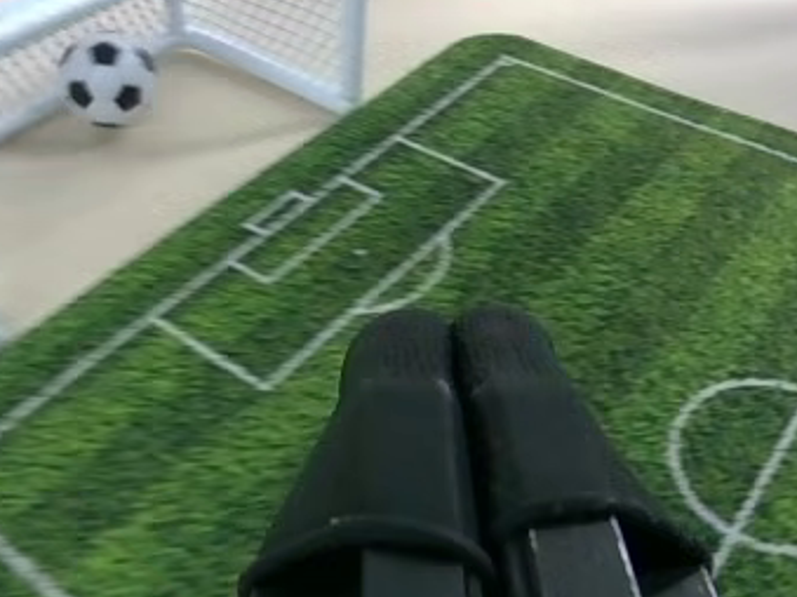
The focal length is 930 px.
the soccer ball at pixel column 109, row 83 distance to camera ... 9 in.
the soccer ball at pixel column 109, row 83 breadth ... 1 in.
